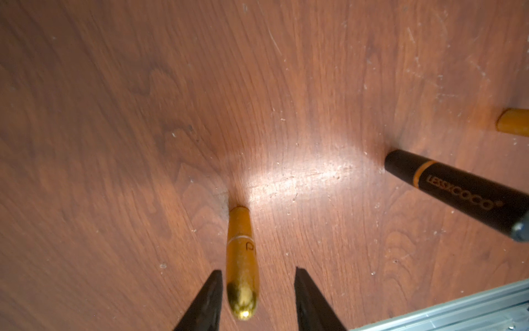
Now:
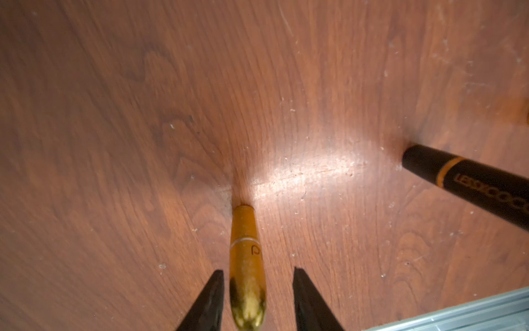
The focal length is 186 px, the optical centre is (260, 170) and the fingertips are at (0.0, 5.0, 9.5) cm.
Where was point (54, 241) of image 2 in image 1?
[61, 243]
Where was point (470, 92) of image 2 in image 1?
[442, 102]
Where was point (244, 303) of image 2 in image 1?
[239, 291]
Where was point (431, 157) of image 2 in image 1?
[408, 161]
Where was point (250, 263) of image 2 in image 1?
[245, 257]
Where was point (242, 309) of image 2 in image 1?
[237, 297]
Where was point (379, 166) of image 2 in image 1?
[363, 169]
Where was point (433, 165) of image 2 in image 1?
[410, 168]
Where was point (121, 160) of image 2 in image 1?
[126, 165]
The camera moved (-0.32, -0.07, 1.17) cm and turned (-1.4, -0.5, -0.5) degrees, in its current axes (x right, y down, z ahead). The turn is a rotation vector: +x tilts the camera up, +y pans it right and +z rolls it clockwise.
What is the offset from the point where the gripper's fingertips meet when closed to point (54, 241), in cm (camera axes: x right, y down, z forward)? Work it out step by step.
Same point in image 1: (61, 243)
Lens distortion: small
With the camera's turn undone = (61, 243) rotated by (1.4, 0.5, 0.5) degrees = (66, 235)
Shift in x = 66 - 54 = 12 px
Pixels from centre = 66 - 260 = -194 px
Depth = (focal length * move right - pixels from centre * move ahead) / shift = (186 * (-0.32) - (-194) * 1.17) / 12 = (-59.52 - (-226.98)) / 12 = 167.46 / 12 = 14.0 cm
Right of the camera ~ -15.6 cm
Down from the camera ~ 5.0 cm
From the fingertips = (right, down, depth) - fingertips = (-15.6, 5.0, 14.0) - (0.0, 5.0, 9.5) = (-15.6, 0.0, 4.5) cm
Would the fingertips close on that exact spot? no
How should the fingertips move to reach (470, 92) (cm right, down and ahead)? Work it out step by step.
Same point in image 1: (442, 102)
Lens distortion: small
With the camera's turn undone = (442, 102) rotated by (1.4, 0.5, 0.5) degrees = (448, 98)
Shift in x = 448 - 470 = -22 px
Pixels from centre = 448 - 260 = 188 px
Depth = (focal length * move right - pixels from centre * move ahead) / shift = (186 * (-0.32) - 188 * 1.17) / (-22) = (-59.52 - 219.96) / (-22) = -279.48 / (-22) = 12.7 cm
Right of the camera ~ 14.4 cm
Down from the camera ~ -5.0 cm
From the fingertips = (right, down, depth) - fingertips = (14.4, -5.0, 12.7) - (0.0, 5.0, 9.5) = (14.4, -10.0, 3.2) cm
Would the fingertips close on that exact spot? no
